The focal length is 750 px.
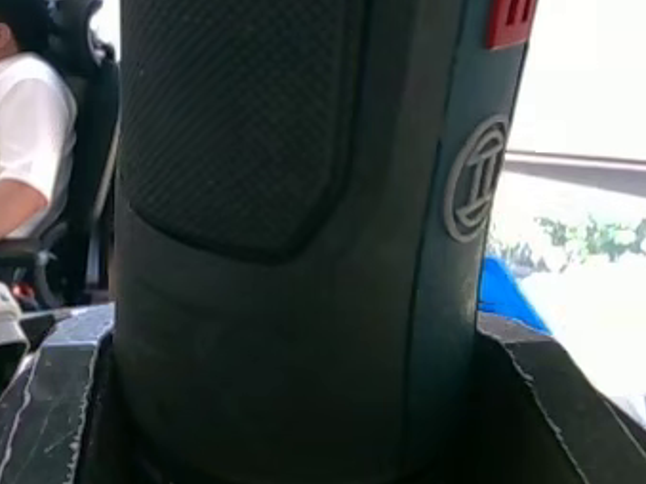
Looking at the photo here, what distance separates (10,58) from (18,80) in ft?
0.34

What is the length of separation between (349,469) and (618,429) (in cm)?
2.4

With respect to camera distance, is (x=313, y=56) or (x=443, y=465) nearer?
(x=313, y=56)

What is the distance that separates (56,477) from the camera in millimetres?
59

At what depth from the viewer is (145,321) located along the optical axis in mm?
69

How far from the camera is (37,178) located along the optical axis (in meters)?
1.14

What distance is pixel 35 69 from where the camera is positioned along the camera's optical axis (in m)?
1.24

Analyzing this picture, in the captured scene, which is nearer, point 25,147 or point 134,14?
point 134,14

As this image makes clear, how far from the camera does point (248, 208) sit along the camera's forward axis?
6.1 cm

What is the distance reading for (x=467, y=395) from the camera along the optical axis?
8.0cm

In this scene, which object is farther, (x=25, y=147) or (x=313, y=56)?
(x=25, y=147)

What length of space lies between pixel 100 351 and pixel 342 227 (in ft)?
0.10

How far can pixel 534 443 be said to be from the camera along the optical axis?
2.74 inches

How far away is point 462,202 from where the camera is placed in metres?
0.06

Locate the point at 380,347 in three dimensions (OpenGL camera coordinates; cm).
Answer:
(0.5, -0.9, -6.6)

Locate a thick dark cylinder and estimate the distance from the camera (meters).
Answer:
(288, 168), 0.059 meters

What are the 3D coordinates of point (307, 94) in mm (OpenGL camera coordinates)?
(-1, 11, -58)
